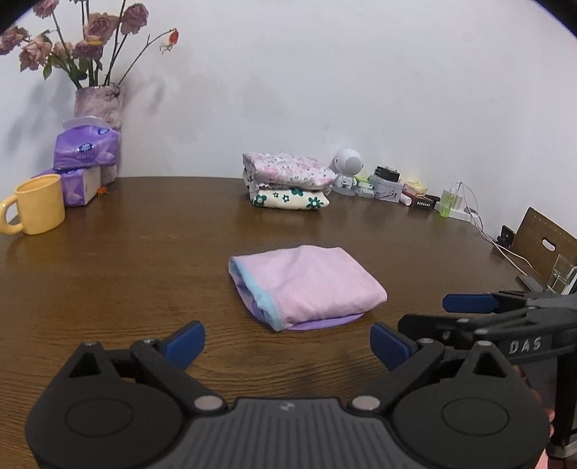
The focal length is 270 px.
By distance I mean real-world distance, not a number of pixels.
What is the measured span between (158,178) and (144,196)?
15.0cm

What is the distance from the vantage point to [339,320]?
0.274 metres

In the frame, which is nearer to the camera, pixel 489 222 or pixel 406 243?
pixel 406 243

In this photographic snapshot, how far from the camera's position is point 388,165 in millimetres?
829

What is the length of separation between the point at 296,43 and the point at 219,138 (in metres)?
0.346

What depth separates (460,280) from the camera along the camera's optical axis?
42.2cm

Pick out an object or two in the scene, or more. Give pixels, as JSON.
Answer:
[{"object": "white cable", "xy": [496, 245]}, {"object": "drinking glass", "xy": [561, 276]}]

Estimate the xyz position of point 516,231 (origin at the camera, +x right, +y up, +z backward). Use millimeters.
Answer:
(1537, 192, -1310)

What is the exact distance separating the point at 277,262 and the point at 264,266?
0.059ft

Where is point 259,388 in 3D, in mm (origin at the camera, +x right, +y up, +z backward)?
(-23, -100, -192)

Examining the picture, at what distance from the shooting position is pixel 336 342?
251 millimetres

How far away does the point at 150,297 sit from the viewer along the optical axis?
0.252 metres

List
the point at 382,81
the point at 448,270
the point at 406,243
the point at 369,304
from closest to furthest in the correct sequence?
the point at 369,304 → the point at 448,270 → the point at 406,243 → the point at 382,81

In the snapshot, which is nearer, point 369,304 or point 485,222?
point 369,304

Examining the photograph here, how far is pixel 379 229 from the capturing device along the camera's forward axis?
55.3 cm

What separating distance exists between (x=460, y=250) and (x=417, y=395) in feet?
2.115

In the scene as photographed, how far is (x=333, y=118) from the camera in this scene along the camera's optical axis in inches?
27.48

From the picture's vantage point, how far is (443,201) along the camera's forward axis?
83.8 cm
